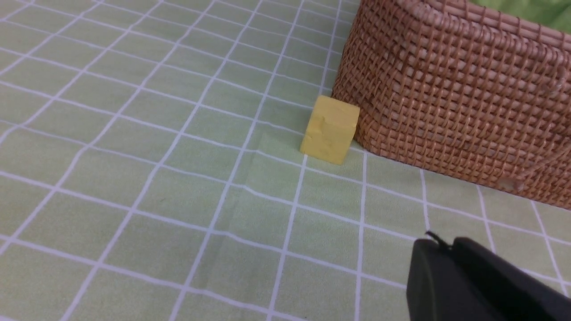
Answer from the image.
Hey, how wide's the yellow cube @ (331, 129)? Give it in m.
0.034 m.
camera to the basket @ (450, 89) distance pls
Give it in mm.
281 mm.
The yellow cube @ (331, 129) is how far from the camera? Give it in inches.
11.5 in.
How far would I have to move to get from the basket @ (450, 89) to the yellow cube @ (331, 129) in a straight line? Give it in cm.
8.7 cm.
